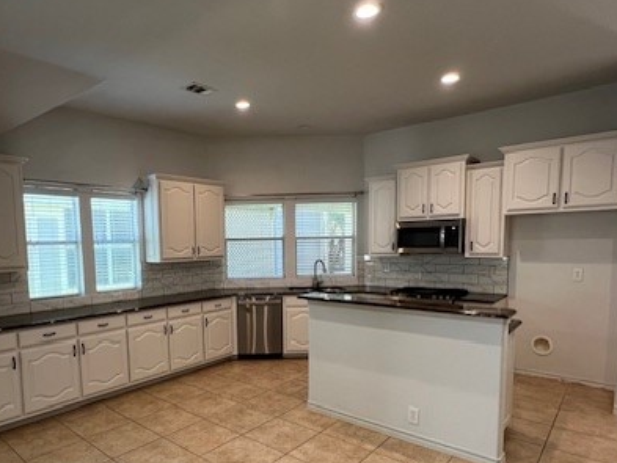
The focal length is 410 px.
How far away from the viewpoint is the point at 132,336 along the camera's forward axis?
12.4 ft

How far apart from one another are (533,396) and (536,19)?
3.11 m

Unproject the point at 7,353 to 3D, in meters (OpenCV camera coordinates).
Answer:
(-2.42, 0.97, 2.83)

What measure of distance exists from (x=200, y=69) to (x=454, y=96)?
255 cm

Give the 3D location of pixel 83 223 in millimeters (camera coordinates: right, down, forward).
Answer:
(-2398, -87, 4050)

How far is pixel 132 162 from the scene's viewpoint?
4597mm

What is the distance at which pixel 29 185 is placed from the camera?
362 centimetres

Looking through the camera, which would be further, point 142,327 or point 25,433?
point 142,327

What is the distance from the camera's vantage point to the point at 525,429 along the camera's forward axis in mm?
3392

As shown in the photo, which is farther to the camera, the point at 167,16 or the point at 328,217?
the point at 328,217

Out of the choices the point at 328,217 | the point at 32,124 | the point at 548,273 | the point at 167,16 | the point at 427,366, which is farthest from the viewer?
the point at 328,217

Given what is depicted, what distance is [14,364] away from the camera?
2.87 meters

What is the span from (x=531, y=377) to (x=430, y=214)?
2.01 meters

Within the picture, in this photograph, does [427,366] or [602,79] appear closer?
[427,366]

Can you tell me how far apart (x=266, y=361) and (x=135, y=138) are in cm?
312

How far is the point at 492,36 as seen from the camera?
10.8 feet

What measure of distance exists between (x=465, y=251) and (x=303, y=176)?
2.19 m

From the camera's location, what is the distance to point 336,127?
5.47 m

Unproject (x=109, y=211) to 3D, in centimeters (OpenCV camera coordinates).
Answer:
(-226, -23, 436)

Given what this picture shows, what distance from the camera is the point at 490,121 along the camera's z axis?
5.10m

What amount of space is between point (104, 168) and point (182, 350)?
2.19 meters

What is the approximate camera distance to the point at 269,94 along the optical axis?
4079 millimetres

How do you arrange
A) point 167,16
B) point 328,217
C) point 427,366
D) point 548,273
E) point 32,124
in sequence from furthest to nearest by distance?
point 328,217 → point 548,273 → point 32,124 → point 427,366 → point 167,16
